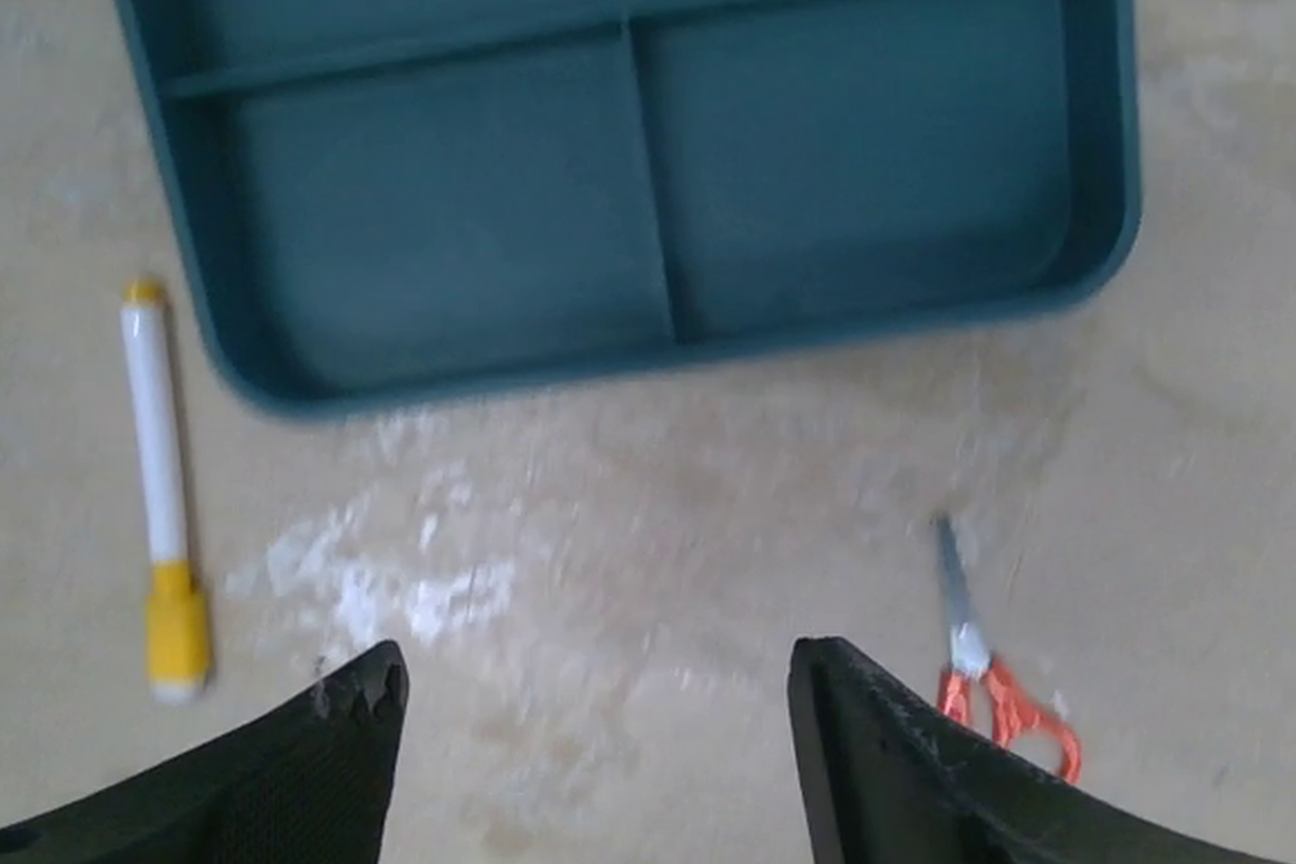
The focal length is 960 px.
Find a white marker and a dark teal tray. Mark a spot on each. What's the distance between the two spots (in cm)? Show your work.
White marker: pixel (175, 606), depth ≈ 25.6 cm
Dark teal tray: pixel (544, 166), depth ≈ 23.4 cm
Offset across the image ≈ 15.0 cm
Depth offset = 25.6 - 23.4 = 2.2 cm
Distance = √(offset across the image² + depth offset²) = √(15.0² + 2.2²) = 15.2 cm
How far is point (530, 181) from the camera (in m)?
0.23
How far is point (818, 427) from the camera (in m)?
0.25
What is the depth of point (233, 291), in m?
0.23
